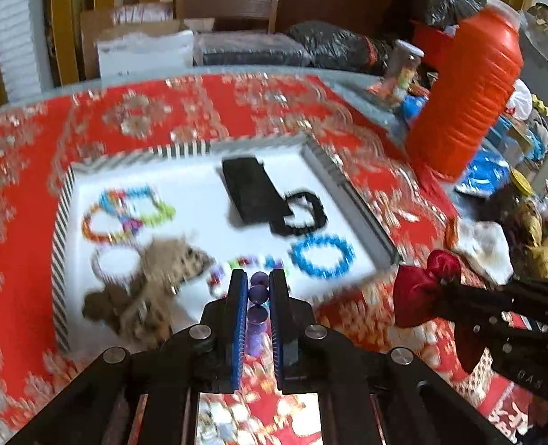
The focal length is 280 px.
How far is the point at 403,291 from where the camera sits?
0.571 feet

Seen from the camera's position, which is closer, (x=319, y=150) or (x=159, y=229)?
(x=159, y=229)

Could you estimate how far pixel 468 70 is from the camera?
283 mm

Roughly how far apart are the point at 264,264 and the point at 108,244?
0.540ft

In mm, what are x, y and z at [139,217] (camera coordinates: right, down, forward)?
(-146, -4, 279)

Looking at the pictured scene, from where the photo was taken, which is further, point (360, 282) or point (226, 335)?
point (360, 282)

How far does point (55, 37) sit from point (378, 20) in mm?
1469

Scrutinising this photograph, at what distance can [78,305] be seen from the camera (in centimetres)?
20.4

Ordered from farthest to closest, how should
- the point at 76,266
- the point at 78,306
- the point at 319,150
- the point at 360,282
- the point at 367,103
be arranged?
1. the point at 367,103
2. the point at 319,150
3. the point at 360,282
4. the point at 76,266
5. the point at 78,306

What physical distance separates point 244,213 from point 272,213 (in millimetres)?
30

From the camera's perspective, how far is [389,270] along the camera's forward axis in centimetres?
29.5

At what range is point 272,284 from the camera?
0.111m

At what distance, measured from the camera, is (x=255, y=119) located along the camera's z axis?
1.485 ft

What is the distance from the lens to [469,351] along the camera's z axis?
152mm

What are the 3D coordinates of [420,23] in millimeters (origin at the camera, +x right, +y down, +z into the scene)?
(636, -822, 831)

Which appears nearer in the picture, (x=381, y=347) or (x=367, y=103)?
(x=381, y=347)

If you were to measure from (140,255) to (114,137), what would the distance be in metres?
0.228

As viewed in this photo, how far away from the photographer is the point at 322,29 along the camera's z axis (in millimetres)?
773

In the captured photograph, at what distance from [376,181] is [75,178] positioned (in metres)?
0.417

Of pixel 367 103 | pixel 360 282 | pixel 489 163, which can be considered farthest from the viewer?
pixel 367 103

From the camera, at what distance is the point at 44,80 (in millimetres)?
735

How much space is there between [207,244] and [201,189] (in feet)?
0.254

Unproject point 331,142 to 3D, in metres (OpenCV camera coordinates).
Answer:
(0.097, -0.133, 0.450)
